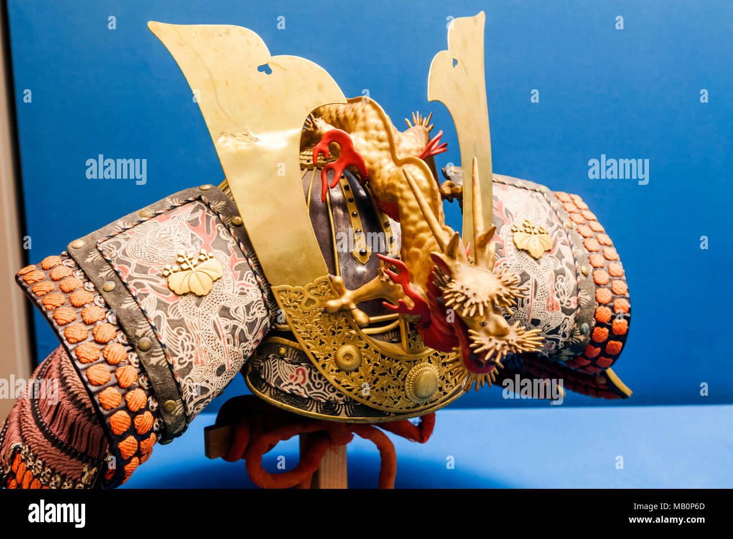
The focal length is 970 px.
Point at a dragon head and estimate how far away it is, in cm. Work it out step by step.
Position in the image: (473, 296)
Edge pixels: (475, 158), (490, 382)
Size in the image = sqrt((490 - 475)^2 + (382 - 158)^2) = 225 px
Physical size: about 18.4 cm
Distance from the camera = focal length * physical size / size in the image = 970 * 18.4 / 225 = 79.3 cm
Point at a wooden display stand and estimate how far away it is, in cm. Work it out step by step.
Position in the image: (319, 478)
Edge pixels: (204, 436), (346, 471)
Size in the image = sqrt((346 - 204)^2 + (471 - 436)^2) = 146 px
Physical size: about 15.0 cm
Distance from the camera = focal length * physical size / size in the image = 970 * 15.0 / 146 = 99.7 cm
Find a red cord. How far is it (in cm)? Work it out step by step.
Position in the image: (323, 438)
Edge pixels: (216, 422), (425, 441)
Size in the image = sqrt((425 - 216)^2 + (441 - 422)^2) = 210 px
Physical size: about 21.0 cm
Distance from the camera = focal length * physical size / size in the image = 970 * 21.0 / 210 = 97.0 cm
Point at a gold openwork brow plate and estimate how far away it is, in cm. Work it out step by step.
Position in the image: (361, 353)
Edge pixels: (272, 289), (446, 403)
Size in the image = sqrt((446 - 272)^2 + (403 - 289)^2) = 208 px
Physical size: about 18.8 cm
Distance from the camera = focal length * physical size / size in the image = 970 * 18.8 / 208 = 87.7 cm
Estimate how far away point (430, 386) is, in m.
0.901
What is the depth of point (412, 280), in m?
0.843
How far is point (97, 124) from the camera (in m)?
1.166
